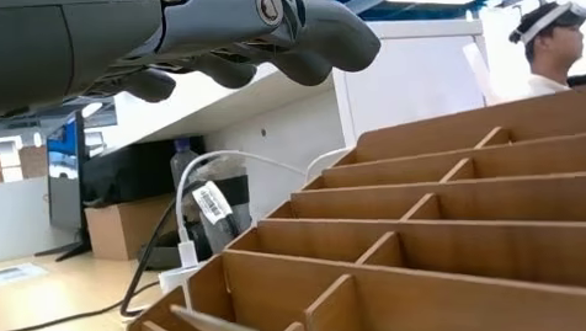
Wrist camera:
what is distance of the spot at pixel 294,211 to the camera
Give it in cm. 28 centimetres
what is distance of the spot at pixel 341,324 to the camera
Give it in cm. 17 centimetres
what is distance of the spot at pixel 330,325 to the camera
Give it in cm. 17 centimetres
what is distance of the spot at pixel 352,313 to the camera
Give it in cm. 18 centimetres
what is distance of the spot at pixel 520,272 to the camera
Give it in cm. 16 centimetres
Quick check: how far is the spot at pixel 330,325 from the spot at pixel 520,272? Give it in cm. 6 centimetres
